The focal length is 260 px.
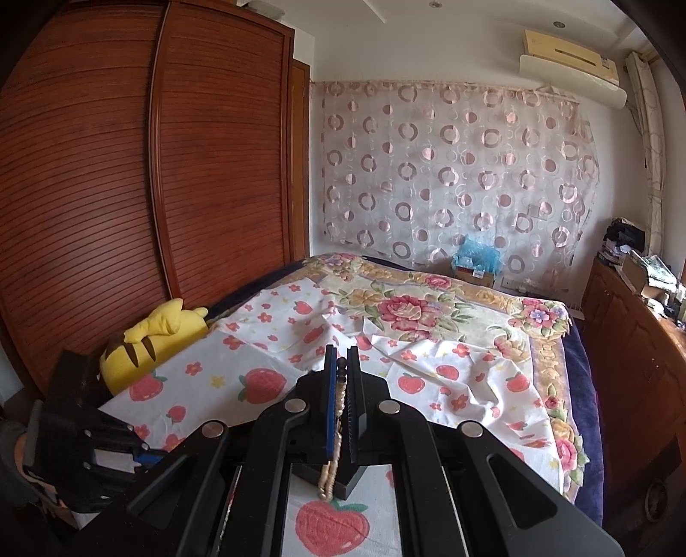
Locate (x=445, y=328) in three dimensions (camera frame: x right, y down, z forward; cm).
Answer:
(41.3, 15.9, 99.1)

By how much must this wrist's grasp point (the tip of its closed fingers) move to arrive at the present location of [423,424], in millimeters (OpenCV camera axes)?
(23, 4, -60)

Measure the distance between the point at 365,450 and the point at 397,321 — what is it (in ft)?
3.293

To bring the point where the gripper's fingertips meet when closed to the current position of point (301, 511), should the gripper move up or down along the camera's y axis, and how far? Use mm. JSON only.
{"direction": "down", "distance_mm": 211}

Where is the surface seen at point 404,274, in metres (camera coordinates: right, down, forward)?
(0.336, -0.081, 1.406)

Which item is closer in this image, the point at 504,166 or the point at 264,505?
the point at 264,505

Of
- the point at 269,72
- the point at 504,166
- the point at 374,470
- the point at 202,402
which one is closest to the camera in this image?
the point at 374,470

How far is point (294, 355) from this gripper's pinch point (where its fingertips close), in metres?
0.682

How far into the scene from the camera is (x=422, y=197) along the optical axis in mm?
1862

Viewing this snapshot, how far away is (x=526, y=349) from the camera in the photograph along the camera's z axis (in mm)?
835

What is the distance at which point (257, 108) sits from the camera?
958 mm

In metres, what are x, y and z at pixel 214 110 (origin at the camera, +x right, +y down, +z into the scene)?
(-0.506, -0.706, 0.780)

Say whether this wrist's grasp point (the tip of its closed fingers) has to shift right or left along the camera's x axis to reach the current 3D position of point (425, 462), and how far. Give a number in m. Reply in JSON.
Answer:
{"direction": "right", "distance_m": 0.020}

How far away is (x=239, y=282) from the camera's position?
118.2 centimetres

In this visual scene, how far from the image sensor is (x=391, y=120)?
1712mm

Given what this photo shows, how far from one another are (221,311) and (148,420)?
0.699 metres

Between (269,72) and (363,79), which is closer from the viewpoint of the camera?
(269,72)

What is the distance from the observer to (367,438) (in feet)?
0.233

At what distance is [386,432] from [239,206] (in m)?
1.174

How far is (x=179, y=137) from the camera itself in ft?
2.296

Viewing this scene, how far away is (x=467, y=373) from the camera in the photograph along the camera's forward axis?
0.752 metres

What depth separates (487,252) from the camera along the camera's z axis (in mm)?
1737

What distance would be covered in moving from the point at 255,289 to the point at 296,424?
1.123m

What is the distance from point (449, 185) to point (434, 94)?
0.721 metres

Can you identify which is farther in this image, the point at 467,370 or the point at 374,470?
the point at 467,370

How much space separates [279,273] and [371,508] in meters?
1.193

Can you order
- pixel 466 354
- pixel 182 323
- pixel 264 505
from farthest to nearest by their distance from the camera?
pixel 466 354, pixel 182 323, pixel 264 505
